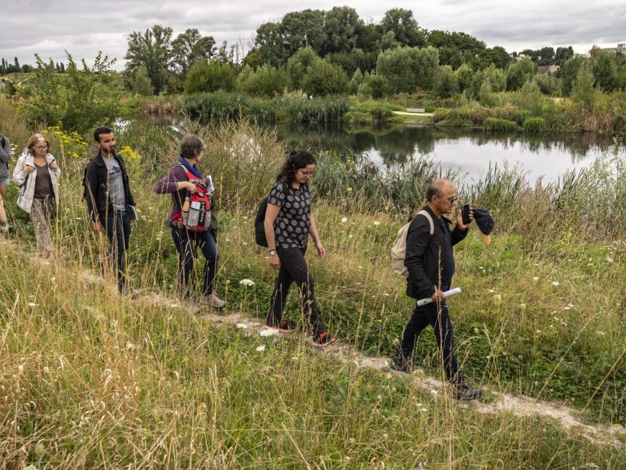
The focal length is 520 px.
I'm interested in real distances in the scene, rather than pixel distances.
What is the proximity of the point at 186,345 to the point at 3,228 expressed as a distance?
3844 mm

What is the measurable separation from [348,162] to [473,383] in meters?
7.43

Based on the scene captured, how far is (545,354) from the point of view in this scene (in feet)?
14.9

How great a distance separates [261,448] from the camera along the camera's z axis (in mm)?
2504

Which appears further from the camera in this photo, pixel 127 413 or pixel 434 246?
pixel 434 246

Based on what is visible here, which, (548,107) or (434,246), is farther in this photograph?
(548,107)

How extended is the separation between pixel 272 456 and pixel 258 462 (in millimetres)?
166

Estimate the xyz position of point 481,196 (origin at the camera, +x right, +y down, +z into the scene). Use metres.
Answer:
(3.15, -0.72, 9.77)

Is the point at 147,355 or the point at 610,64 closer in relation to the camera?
the point at 147,355

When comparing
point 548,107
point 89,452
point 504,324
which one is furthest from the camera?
point 548,107

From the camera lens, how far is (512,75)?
154 ft

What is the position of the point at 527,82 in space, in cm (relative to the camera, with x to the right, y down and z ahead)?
(1685, -1197, 4059)

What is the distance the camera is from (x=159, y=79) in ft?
223

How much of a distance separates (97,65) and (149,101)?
35141mm

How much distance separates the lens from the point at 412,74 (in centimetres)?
4649

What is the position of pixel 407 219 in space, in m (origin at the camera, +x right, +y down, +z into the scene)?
(1.56, -0.27, 8.66)

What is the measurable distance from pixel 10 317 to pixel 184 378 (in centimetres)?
97

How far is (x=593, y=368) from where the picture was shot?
14.0 feet

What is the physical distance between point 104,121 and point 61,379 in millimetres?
13214

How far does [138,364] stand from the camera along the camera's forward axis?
2662 millimetres

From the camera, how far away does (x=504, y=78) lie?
147 ft

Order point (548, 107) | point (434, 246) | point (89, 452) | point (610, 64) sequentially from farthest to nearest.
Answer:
point (610, 64), point (548, 107), point (434, 246), point (89, 452)

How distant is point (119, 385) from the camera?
2.40m
